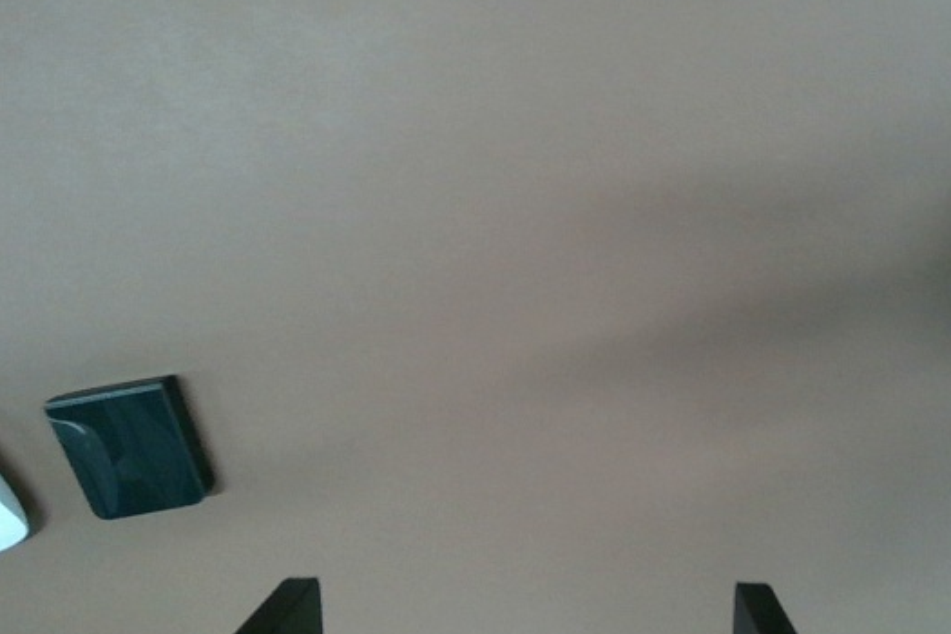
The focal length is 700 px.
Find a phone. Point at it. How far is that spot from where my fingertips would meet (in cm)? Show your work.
Where the fingertips would meet: at (534, 600), depth ≈ 16.4 cm
Phone: at (131, 446), depth ≈ 42.7 cm
Forward = object depth - fingertip depth = 42.7 - 16.4 = 26.3 cm
Right of the fingertips ≈ -26.5 cm
Down from the fingertips ≈ 0.3 cm
Distance = √(forward² + right² + down²) = √(26.3² + (-26.5)² + 0.3²) = 37.3 cm
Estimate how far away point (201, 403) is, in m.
0.437
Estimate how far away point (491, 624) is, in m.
0.504
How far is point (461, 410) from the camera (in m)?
0.450
